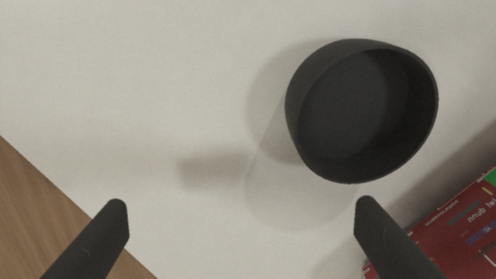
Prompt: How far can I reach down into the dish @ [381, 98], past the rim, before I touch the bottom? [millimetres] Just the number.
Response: 19

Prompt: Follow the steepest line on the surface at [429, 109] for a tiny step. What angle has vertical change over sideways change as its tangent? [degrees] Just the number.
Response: 89

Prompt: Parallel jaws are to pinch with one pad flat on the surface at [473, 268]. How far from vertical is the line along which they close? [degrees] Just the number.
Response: 46

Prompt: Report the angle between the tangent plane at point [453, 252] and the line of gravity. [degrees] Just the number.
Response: 22

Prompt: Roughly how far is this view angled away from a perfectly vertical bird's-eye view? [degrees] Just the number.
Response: 28

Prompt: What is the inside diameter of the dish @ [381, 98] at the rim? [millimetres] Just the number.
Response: 59

